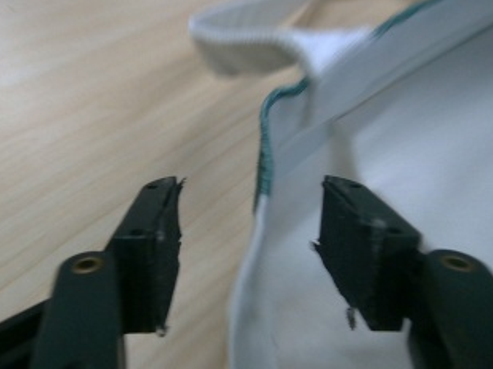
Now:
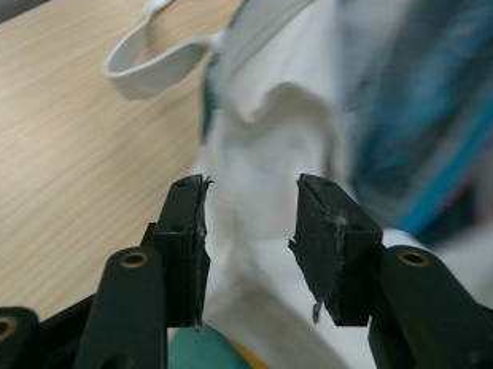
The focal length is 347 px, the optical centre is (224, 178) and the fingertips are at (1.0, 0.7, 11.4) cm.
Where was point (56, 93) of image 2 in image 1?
[87, 88]
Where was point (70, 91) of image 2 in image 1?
[108, 88]
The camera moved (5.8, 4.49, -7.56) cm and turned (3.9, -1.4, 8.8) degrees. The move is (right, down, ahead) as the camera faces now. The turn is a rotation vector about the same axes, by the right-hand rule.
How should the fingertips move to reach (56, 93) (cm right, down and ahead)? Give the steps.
Match in image 1: (87, 88)
Lens distortion: small
Without the rotation = (87, 88) rotated by (-3.9, 1.4, -8.8) degrees = (88, 134)
Disparity in y = 134 - 93 = 41 px
Pixels from centre = 134 - 178 = -44 px
Depth = (focal length * move down - pixels from centre * move ahead) / disparity = (347 * 4.49 - (-44) * (-7.56)) / 41 = (1558.03 - 332.64) / 41 = 1225.39 / 41 = 29.9 cm
Right of the camera ~ -14.7 cm
Down from the camera ~ -7.5 cm
Offset = (right, down, depth) - fingertips = (-14.7, -7.5, 29.9) - (1.0, 0.7, 11.4) = (-15.7, -8.2, 18.5) cm
Between the fingers? no
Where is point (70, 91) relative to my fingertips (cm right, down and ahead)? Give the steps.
Match in image 1: (108, 88)
Lens distortion: small
Without the rotation = (108, 88) rotated by (-3.9, 1.4, -8.8) degrees = (108, 131)
Disparity in y = 131 - 91 = 40 px
Pixels from centre = 131 - 178 = -47 px
Depth = (focal length * move down - pixels from centre * move ahead) / disparity = (347 * 4.49 - (-47) * (-7.56)) / 40 = (1558.03 - 355.32) / 40 = 1202.71 / 40 = 30.1 cm
Right of the camera = (x - centre x) * depth / focal length = (70 - 224) * 30.1 / 347 = -13.4 cm
Down from the camera = (y - centre y) * depth / focal length = (91 - 178) * 30.1 / 347 = -7.5 cm
Offset = (right, down, depth) - fingertips = (-13.4, -7.5, 30.1) - (1.0, 0.7, 11.4) = (-14.4, -8.2, 18.7) cm
Between the fingers? no
